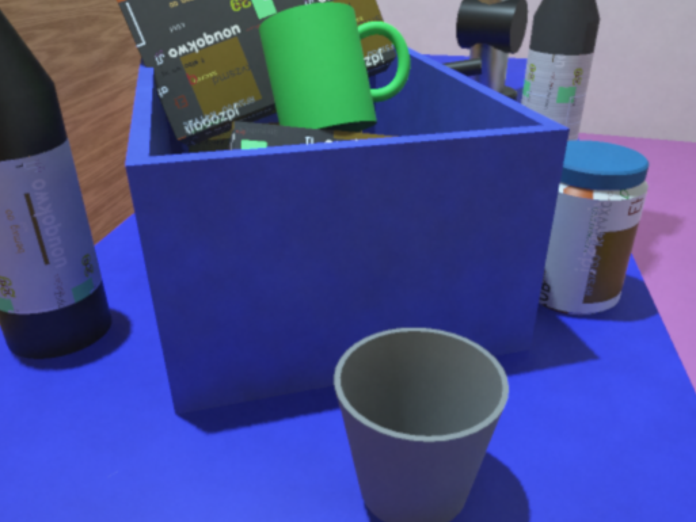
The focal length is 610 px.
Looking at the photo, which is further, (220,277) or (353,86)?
(353,86)

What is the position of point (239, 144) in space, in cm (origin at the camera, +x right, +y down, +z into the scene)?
(-7.7, -8.3, 43.9)

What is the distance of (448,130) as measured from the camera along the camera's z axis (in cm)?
52.5

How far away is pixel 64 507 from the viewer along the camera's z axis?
33.4 centimetres

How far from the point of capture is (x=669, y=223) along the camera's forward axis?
2211mm

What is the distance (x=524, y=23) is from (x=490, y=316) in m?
0.731

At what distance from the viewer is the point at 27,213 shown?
1.313 ft

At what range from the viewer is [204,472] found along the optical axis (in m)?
0.354

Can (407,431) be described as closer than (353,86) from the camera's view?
Yes

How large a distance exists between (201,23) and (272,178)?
0.262 metres

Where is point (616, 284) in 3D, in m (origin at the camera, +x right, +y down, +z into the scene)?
(0.217, 0.019, 0.483)

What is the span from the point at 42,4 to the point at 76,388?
1.942 feet

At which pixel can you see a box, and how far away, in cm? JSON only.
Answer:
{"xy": [219, 23], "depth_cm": 53.2}

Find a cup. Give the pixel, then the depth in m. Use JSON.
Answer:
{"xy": [422, 403], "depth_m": 0.356}

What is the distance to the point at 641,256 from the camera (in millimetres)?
1981

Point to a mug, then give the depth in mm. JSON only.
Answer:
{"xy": [326, 67], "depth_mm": 454}

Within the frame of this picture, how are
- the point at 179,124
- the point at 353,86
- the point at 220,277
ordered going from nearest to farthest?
the point at 220,277 → the point at 353,86 → the point at 179,124

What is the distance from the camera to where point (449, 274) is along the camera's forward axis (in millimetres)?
402

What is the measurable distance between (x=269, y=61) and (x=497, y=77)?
0.631 m

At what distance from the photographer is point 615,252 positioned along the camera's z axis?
0.463 m

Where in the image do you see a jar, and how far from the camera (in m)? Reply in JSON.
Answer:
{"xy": [593, 227], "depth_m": 0.451}
